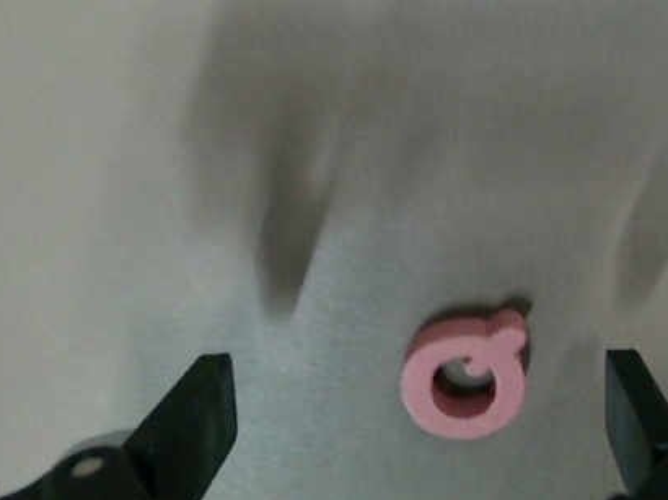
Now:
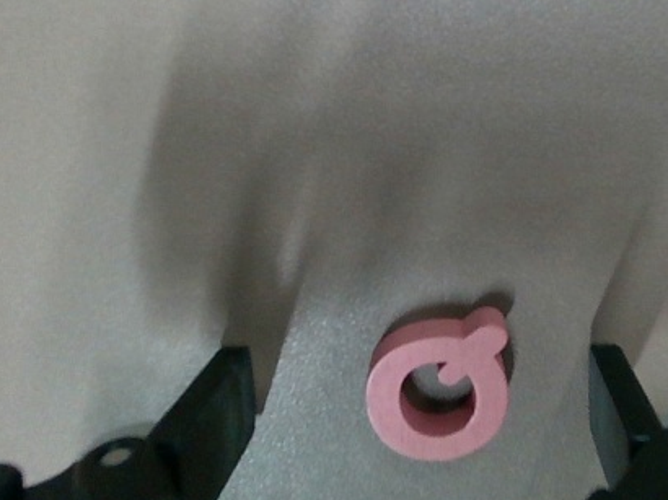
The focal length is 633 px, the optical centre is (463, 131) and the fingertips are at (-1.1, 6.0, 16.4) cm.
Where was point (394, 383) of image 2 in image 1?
[426, 373]
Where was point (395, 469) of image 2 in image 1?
[423, 444]
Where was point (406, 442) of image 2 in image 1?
[434, 422]
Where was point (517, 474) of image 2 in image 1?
[528, 451]
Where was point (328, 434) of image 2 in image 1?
[365, 412]
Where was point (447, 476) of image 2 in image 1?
[468, 451]
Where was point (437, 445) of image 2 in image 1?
[461, 426]
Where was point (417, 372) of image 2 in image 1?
[447, 364]
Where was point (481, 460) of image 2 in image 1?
[499, 439]
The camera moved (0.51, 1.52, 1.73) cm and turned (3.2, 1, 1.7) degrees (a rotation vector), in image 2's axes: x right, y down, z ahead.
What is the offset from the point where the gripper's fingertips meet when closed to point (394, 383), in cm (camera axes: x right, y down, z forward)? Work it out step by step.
Same point in image 1: (426, 373)
Lens distortion: small
With the camera's turn undone = (426, 373) rotated by (-3.2, -1, -1.7) degrees = (422, 416)
Parallax in y = 416 - 383 = 33 px
Pixels from centre = 416 - 131 = 285 px
Depth = (focal length * move down - pixels from centre * move ahead) / parallax = (633 * 1.52 - 285 * 1.73) / 33 = (962.16 - 493.05) / 33 = 469.11 / 33 = 14.2 cm
Right of the camera = (x - centre x) * depth / focal length = (394 - 463) * 14.2 / 633 = -1.5 cm
Down from the camera = (y - centre y) * depth / focal length = (383 - 131) * 14.2 / 633 = 5.7 cm
Offset = (right, down, depth) - fingertips = (-1.5, 5.7, 14.2) - (-1.1, 6.0, 16.4) = (-0.4, -0.3, -2.2) cm
Would closing now pinch that exact spot? yes
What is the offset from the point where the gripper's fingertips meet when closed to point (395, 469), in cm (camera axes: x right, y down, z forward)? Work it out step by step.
Same point in image 1: (423, 444)
Lens distortion: small
With the camera's turn undone = (423, 444) rotated by (-3.2, -1, -1.7) degrees = (421, 491)
Parallax in x = 421 - 395 = 26 px
Pixels from centre = 421 - 463 = -42 px
Depth = (focal length * move right - pixels from centre * move ahead) / parallax = (633 * 0.51 - (-42) * 1.73) / 26 = (322.83 - (-72.66)) / 26 = 395.49 / 26 = 15.2 cm
Right of the camera = (x - centre x) * depth / focal length = (395 - 463) * 15.2 / 633 = -1.6 cm
Down from the camera = (y - centre y) * depth / focal length = (469 - 131) * 15.2 / 633 = 8.1 cm
Offset = (right, down, depth) - fingertips = (-1.6, 8.1, 15.2) - (-1.1, 6.0, 16.4) = (-0.5, 2.1, -1.2) cm
Would closing now pinch that exact spot? no
